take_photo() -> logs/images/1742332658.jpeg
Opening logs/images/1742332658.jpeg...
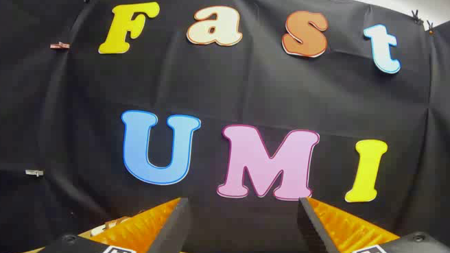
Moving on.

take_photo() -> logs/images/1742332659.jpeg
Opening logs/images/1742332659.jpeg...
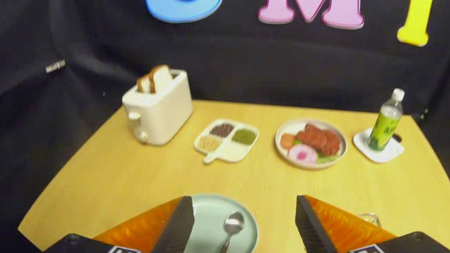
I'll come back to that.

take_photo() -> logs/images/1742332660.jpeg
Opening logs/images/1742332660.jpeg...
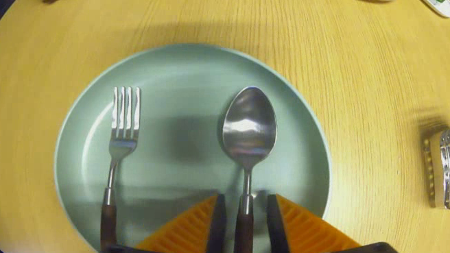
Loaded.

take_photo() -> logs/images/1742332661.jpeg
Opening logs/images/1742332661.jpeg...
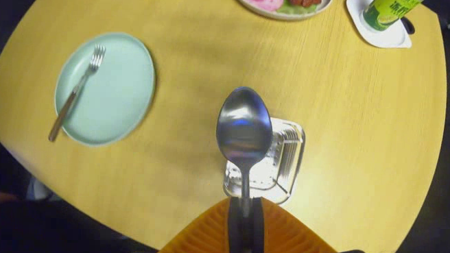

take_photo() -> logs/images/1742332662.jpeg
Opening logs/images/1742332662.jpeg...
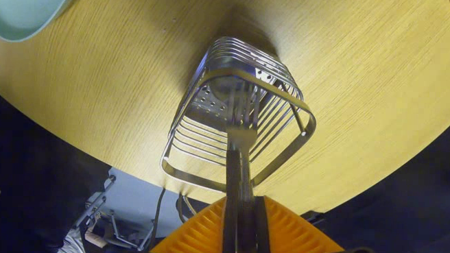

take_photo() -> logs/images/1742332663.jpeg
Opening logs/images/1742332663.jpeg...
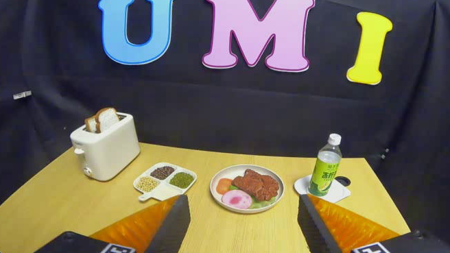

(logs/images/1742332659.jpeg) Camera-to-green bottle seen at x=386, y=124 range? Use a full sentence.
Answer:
The z-distance from the camera to the green bottle seen at x=386, y=124 is 451 millimetres.
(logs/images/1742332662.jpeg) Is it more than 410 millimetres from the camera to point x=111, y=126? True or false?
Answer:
false
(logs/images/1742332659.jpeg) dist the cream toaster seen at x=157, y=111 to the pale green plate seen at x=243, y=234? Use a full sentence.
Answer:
The cream toaster seen at x=157, y=111 and the pale green plate seen at x=243, y=234 are 411 millimetres apart.
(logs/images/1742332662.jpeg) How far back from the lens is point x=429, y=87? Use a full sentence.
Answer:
Point x=429, y=87 is at a depth of 196 millimetres.
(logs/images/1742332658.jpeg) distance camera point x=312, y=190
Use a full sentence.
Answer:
Measured from the camera, point x=312, y=190 is 757 millimetres away.
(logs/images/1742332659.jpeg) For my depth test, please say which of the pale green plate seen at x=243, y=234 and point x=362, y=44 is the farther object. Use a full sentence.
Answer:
For the pale green plate seen at x=243, y=234 versus point x=362, y=44, the deeper object is point x=362, y=44.
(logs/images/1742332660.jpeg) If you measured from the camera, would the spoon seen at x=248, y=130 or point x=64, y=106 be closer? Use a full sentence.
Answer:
Between the spoon seen at x=248, y=130 and point x=64, y=106, the lens is nearest to the spoon seen at x=248, y=130.
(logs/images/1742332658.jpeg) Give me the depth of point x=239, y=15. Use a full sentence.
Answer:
Relative to the camera, point x=239, y=15 sits at a depth of 847 millimetres.
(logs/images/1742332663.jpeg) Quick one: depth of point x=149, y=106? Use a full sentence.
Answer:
Measured from the camera, point x=149, y=106 is 799 millimetres away.
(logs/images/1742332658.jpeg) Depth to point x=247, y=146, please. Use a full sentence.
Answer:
From where the picture was taken, point x=247, y=146 is about 788 millimetres away.
